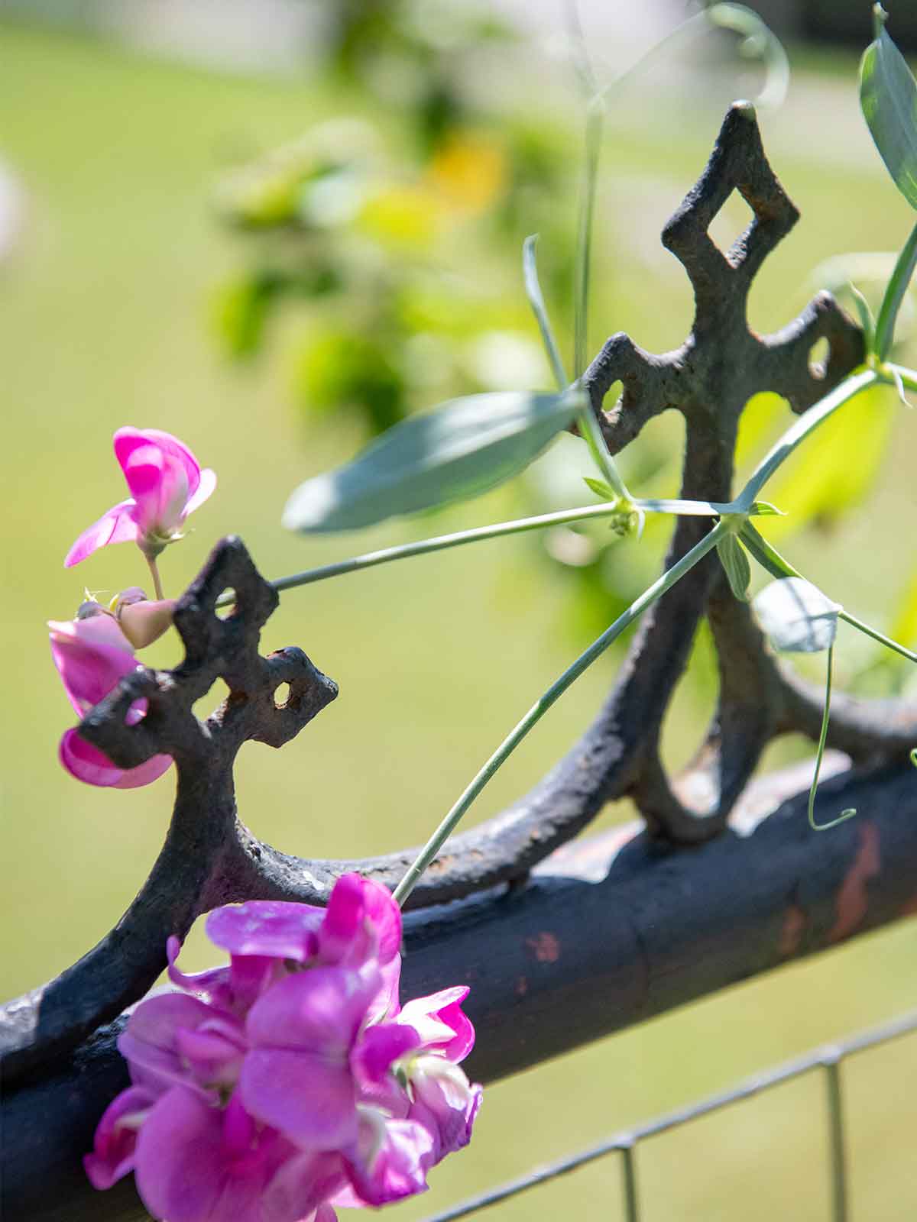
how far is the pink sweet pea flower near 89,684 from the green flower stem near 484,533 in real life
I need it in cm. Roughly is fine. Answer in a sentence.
Measured in 3D, the distance from the green flower stem near 484,533 to the pink sweet pea flower near 89,684 is 7 cm.

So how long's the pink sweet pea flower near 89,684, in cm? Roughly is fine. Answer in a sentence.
The actual length of the pink sweet pea flower near 89,684 is close to 3 cm.

